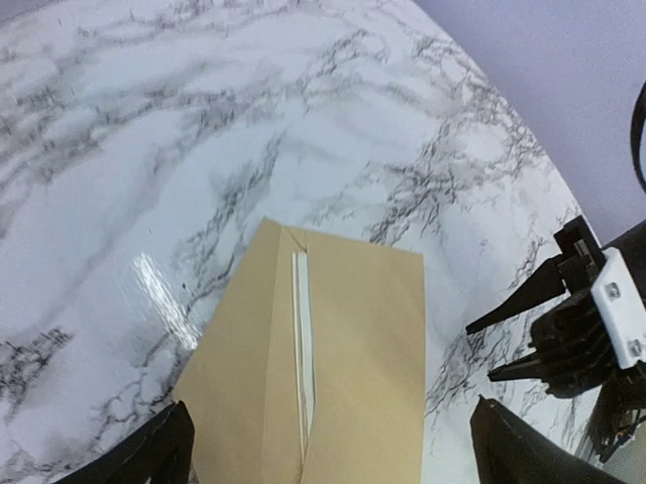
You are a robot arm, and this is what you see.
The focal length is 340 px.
Q: Tell me the distance from the camera to pixel [239, 81]. Measure in centimetres.
A: 25.0 centimeters
Q: Tell me the distance from the camera to pixel [432, 125]. Measure in centimetres.
A: 32.0 centimeters
Q: Tell me the distance from the camera to pixel [122, 319]. Measure in centimetres.
A: 16.6 centimeters
Q: Tell me the distance from the camera to pixel [510, 83]. Measure in centimetres.
A: 43.2 centimeters
Q: Tell me the distance from the camera to pixel [66, 207]. Measure in centimetres.
A: 17.0 centimeters
Q: Tell me the distance from the camera to pixel [521, 175]. Measure in centimetres.
A: 36.0 centimeters
Q: quick q: pixel [368, 405] under 13 centimeters from the cam?
A: no
Q: Can you measure pixel [122, 319] to pixel [510, 83], in centimetres?
A: 56.0 centimeters
